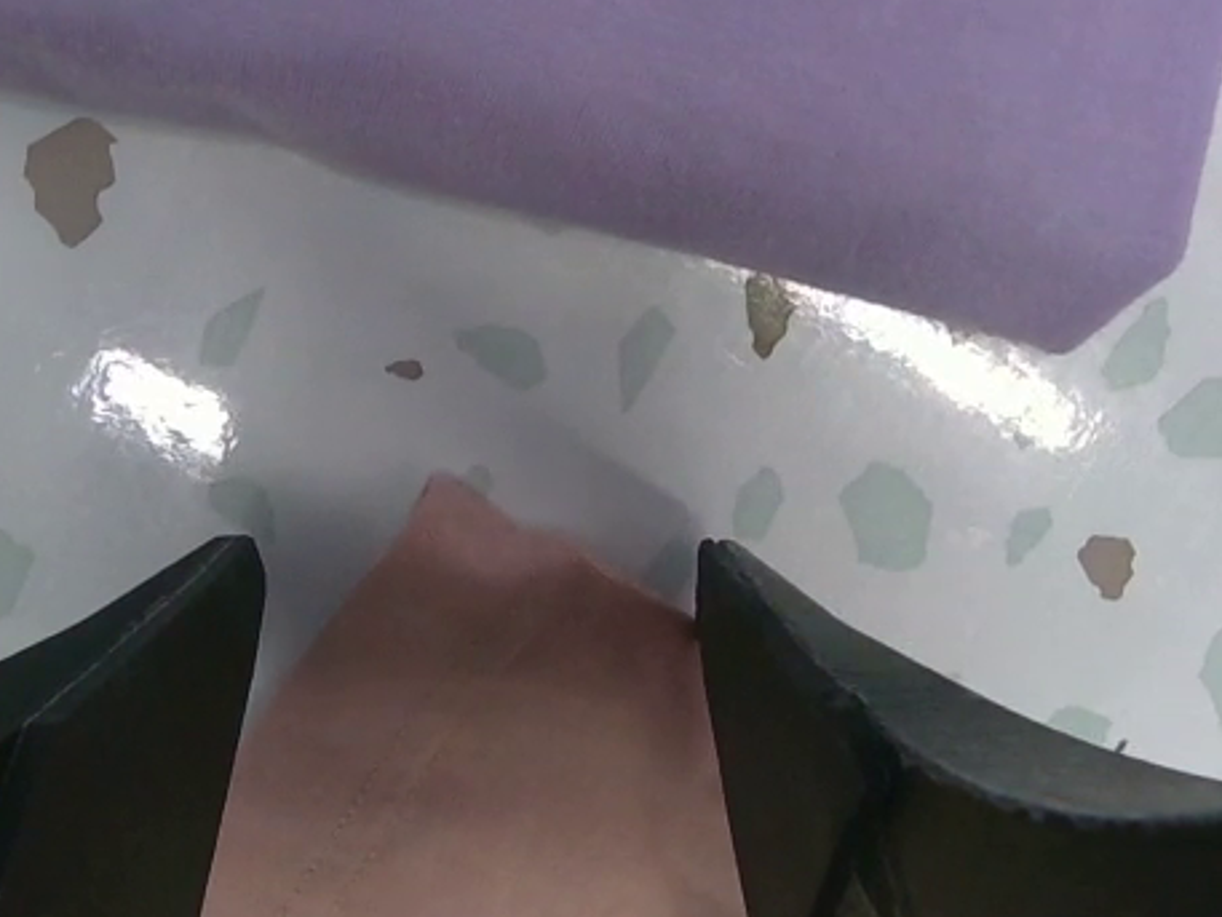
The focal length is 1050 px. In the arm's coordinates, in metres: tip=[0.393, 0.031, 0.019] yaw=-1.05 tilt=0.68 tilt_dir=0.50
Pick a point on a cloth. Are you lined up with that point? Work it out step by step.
Cloth: pixel (857, 17)
Spot straight below the gripper: (476, 546)
Offset right in the image ~ 0.043 m
Offset up in the image ~ 0.070 m
Image right, in the arm's axes = (cos(yaw), sin(yaw)) = (cos(-1.05), sin(-1.05)) = (0.498, -0.867)
Image up, in the arm's axes = (-sin(yaw), cos(yaw)) = (0.867, 0.498)
Move = offset right * image right + offset up * image up = 0.043 * (0.498, -0.867) + 0.070 * (0.867, 0.498) = (0.082, -0.002) m
Goal = tip + move = (0.393, 0.031) + (0.082, -0.002) = (0.475, 0.029) m
Distance to move = sqrt(0.082**2 + (-0.002)**2) = 0.082 m
Lined up (within 0.02 m)? 0.082 >= 0.02, so no
